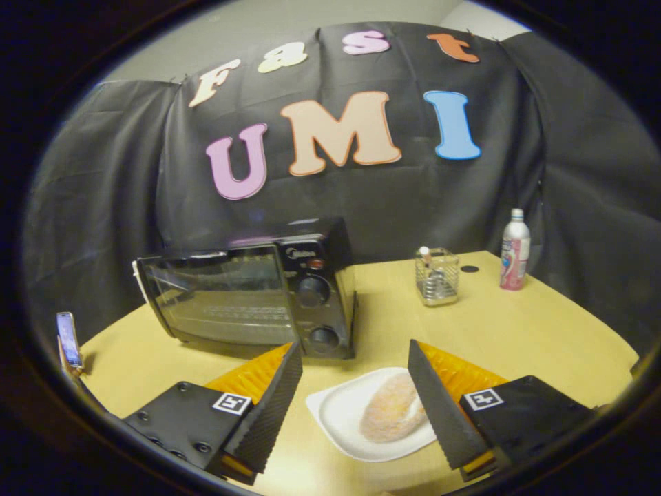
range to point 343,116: 0.64 metres.
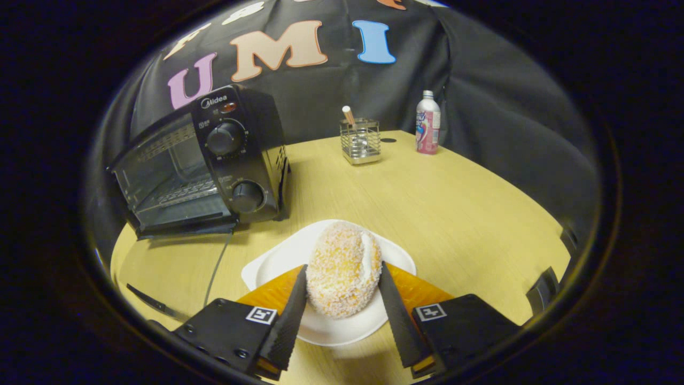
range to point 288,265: 0.16 metres.
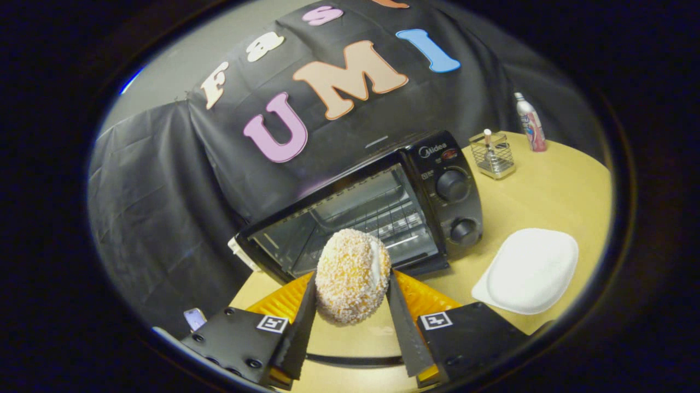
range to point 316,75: 0.53 metres.
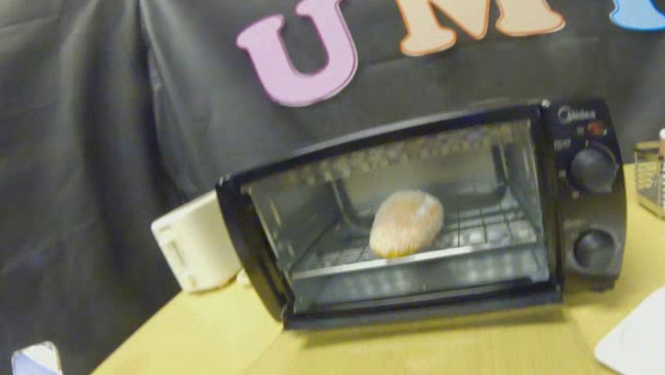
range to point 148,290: 0.87 metres.
